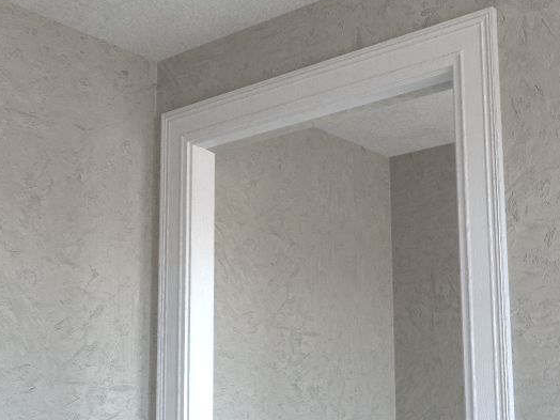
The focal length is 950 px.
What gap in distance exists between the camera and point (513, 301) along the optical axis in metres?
3.68

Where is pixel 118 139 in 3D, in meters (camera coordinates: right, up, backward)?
(-0.85, 0.37, -4.98)

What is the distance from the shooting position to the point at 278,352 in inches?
225

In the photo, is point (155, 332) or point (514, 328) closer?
point (514, 328)

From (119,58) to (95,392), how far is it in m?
1.78

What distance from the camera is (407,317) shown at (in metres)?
6.71

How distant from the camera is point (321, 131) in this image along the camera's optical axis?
6.44m

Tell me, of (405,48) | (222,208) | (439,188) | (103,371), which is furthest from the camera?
(439,188)

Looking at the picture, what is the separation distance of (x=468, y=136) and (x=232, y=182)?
2.02 m

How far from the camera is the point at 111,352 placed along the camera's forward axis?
4703 mm

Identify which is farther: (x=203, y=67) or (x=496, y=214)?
(x=203, y=67)

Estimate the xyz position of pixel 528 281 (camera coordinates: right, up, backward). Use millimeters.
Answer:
(951, -277, -3659)

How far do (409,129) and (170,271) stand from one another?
230 cm

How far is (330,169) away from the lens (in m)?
6.46

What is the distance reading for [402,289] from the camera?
267 inches

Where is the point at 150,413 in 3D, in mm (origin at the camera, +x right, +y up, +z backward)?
(-675, -1054, -4833)

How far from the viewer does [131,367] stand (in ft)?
15.7

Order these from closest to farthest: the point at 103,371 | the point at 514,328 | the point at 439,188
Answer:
the point at 514,328 → the point at 103,371 → the point at 439,188

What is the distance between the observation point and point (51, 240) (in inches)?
178

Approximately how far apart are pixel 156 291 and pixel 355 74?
61.5 inches

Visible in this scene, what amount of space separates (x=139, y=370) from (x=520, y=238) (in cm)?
212

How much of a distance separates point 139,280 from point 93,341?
0.45 metres

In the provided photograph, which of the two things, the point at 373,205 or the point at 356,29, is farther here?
the point at 373,205
